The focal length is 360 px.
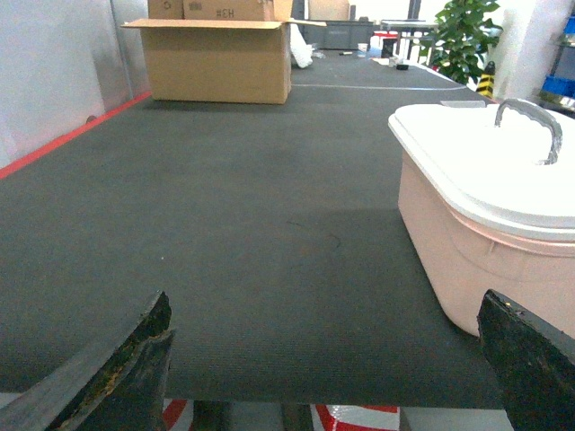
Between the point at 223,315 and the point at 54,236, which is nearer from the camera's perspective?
the point at 223,315

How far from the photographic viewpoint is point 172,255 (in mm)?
481

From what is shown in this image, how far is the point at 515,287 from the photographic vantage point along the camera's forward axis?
0.298m

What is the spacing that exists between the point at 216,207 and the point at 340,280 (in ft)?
0.850

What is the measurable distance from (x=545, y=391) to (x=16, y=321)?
46.9cm

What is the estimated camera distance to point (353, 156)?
80.9 centimetres

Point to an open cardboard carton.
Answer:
(216, 58)

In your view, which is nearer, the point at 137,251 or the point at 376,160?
the point at 137,251

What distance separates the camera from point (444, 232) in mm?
357

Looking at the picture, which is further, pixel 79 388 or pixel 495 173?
pixel 495 173

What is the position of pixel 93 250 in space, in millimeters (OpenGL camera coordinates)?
(-271, -36, -490)

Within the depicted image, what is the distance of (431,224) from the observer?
39.6cm

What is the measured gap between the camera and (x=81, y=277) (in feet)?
1.449

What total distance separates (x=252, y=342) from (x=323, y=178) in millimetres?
413

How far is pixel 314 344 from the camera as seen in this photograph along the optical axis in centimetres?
36.5

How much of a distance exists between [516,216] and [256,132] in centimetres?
77.0

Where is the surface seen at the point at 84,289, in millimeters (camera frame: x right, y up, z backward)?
(-246, -78, -422)

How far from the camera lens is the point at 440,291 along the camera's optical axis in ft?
1.239
